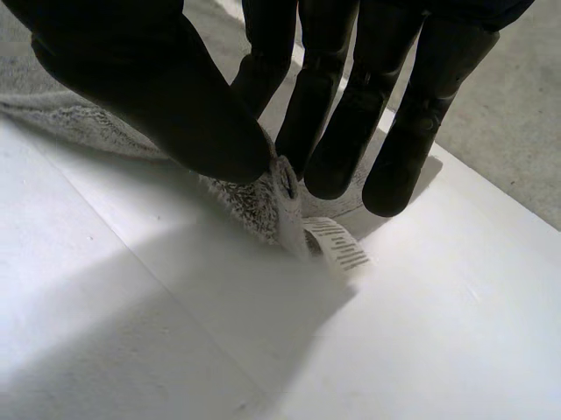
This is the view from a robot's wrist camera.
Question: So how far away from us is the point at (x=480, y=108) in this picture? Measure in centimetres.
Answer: 52.5

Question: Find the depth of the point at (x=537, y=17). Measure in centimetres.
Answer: 45.9

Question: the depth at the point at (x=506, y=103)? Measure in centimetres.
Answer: 50.5

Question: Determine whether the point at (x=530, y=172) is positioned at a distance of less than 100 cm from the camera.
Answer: Yes

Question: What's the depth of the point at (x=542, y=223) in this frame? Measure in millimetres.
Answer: 507

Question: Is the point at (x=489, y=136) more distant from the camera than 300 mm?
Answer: Yes

